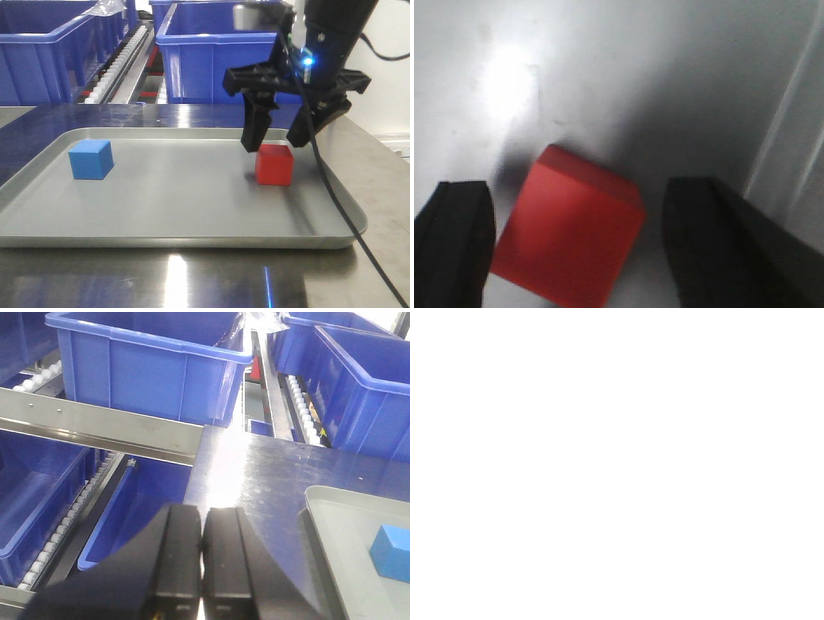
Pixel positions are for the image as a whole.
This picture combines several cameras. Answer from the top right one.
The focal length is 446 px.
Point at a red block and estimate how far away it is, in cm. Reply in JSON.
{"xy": [569, 239], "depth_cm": 13.0}
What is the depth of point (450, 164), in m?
0.173
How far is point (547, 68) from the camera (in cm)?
16.9
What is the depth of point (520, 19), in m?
0.170
